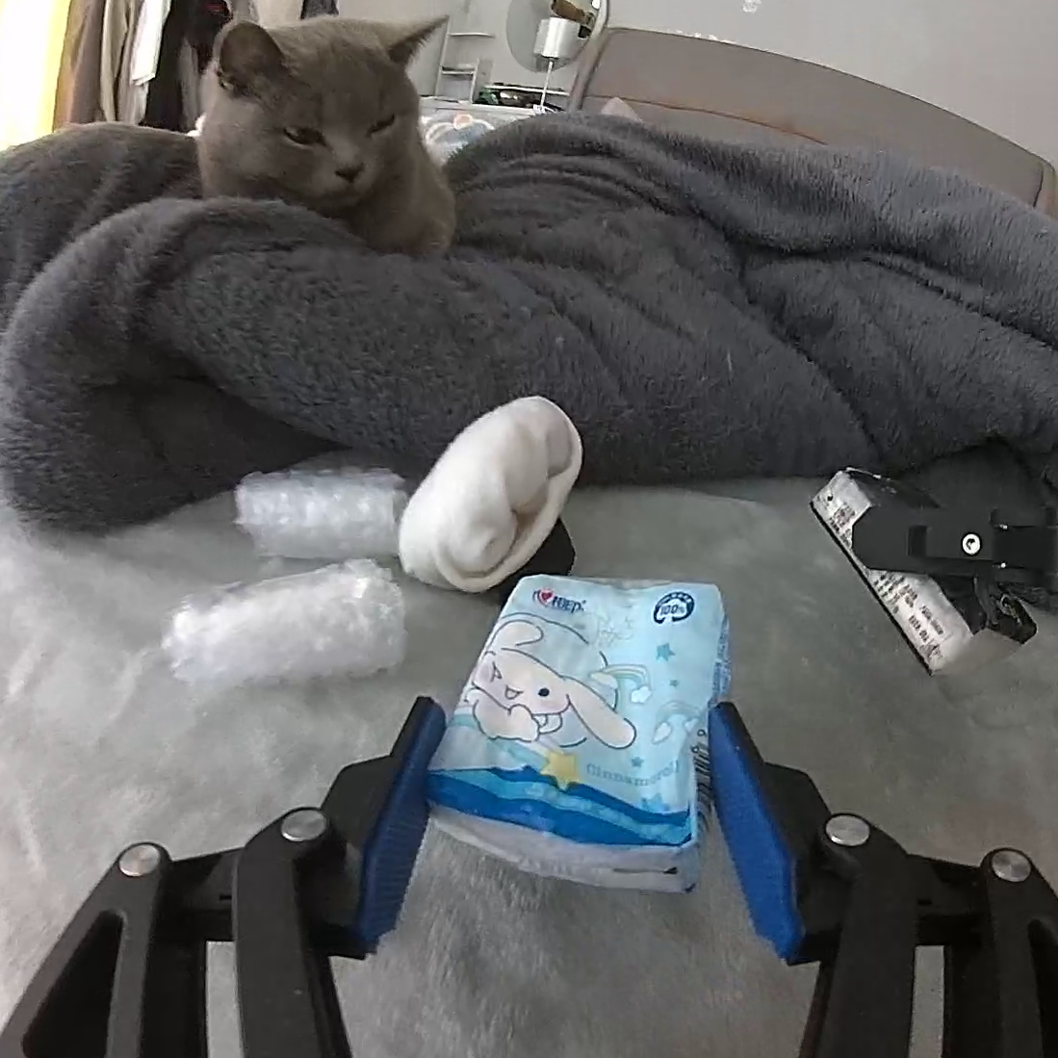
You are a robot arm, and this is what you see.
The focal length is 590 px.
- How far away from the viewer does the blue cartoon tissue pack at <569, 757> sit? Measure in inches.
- Around 4.3 in.
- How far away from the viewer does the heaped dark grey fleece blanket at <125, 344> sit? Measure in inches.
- Around 6.1 in.
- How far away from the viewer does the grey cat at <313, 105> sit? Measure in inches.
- Around 7.1 in.
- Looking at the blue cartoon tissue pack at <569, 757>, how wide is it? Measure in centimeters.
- 5.2 cm or so.
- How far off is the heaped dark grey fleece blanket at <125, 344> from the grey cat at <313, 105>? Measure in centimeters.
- Estimated: 13.3 cm.
